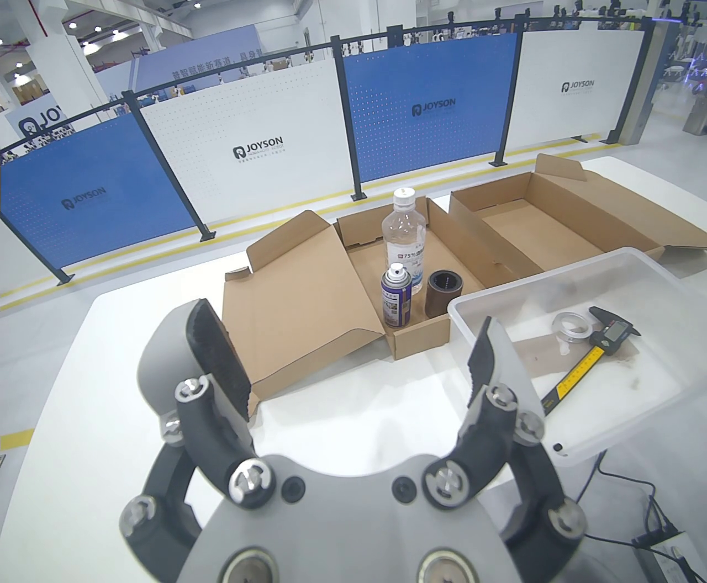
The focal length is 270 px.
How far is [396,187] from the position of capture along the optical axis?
2530 millimetres

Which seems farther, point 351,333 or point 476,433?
point 351,333

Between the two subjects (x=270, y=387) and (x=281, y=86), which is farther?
(x=281, y=86)

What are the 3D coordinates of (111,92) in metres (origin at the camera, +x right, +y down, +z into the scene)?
(-2.101, -1.866, 2.123)

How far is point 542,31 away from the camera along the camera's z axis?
6.170ft

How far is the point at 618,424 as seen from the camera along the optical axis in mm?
291

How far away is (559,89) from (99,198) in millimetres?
4170

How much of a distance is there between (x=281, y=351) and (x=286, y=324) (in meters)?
0.05

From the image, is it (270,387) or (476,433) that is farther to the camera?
(270,387)

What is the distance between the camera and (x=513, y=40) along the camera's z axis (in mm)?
1898

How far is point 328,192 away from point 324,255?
7.335 ft

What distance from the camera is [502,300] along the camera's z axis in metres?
0.35

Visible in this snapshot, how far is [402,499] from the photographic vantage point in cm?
6.0

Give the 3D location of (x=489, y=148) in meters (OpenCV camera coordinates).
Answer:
(1.379, -1.511, 2.504)

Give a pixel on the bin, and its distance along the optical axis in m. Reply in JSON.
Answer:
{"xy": [635, 259], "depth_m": 0.341}

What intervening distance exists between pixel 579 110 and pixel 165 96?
368.5 centimetres

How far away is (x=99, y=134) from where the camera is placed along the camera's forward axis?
181.7 cm

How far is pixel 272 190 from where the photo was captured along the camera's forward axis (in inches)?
94.19
